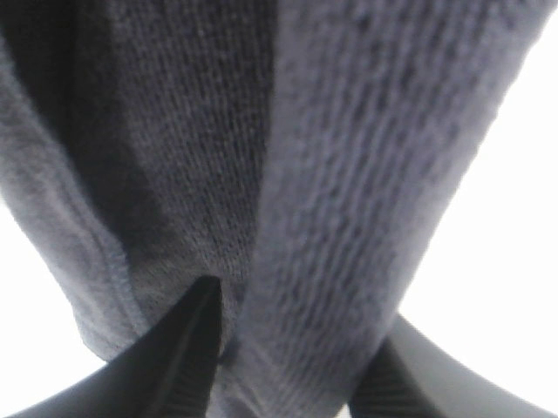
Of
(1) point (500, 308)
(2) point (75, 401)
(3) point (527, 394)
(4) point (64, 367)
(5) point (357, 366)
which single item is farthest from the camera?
(1) point (500, 308)

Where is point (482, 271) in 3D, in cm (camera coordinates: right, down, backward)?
(18.5, 7.0, -39.9)

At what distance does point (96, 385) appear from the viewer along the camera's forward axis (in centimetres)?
6.8

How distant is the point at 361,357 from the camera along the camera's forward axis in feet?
0.29

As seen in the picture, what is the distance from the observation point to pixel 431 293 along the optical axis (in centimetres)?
37.7

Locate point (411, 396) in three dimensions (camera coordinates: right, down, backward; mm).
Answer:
(20, 30, -66)

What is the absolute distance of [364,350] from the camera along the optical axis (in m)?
0.09

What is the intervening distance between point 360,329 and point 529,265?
39.9cm

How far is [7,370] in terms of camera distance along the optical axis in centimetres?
28.2

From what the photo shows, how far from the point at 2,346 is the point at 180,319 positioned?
0.872ft

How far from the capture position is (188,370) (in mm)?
82

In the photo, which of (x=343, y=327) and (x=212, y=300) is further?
(x=212, y=300)

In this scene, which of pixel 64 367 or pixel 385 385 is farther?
pixel 64 367

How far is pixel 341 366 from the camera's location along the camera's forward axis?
0.294ft

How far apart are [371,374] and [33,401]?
0.896 feet

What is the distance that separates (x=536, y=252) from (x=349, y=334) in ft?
1.36

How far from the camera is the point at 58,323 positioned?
0.995 ft

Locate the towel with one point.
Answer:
(289, 131)
